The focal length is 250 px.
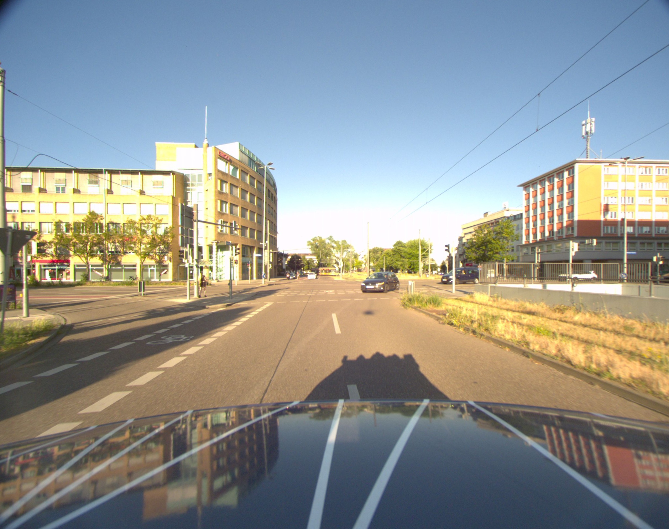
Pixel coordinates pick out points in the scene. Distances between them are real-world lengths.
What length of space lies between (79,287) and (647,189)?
9241 cm

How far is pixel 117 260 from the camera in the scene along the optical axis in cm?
4580

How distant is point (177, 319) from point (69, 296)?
60.8 ft

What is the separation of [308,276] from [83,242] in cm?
3701

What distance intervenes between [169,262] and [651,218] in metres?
90.9

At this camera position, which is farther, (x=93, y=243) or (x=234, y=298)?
(x=93, y=243)

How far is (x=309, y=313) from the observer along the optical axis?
1016cm

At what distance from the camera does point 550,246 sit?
52.1 metres

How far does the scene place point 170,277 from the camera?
45958mm

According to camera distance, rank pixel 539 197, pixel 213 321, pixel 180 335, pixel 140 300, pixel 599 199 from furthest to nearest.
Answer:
pixel 539 197 > pixel 599 199 > pixel 140 300 > pixel 213 321 > pixel 180 335

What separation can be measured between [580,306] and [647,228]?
66514mm

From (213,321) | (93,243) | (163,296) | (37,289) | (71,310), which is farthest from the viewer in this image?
(93,243)

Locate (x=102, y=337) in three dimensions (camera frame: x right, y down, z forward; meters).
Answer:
(-6.77, 2.14, 7.53)

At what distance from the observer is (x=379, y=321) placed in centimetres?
830

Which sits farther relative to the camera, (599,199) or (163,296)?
(599,199)

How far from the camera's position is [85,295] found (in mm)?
21419

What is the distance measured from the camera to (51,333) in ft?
25.6

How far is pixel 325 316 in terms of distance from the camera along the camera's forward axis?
9.47 metres

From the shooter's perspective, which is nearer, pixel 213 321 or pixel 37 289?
pixel 213 321

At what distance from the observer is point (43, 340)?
6963 millimetres

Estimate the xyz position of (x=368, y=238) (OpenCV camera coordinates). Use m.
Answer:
(6.86, -5.09, 49.41)

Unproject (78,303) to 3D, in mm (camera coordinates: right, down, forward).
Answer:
(-16395, 2556, 16615)

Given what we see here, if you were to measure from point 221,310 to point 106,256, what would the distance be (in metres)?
48.5
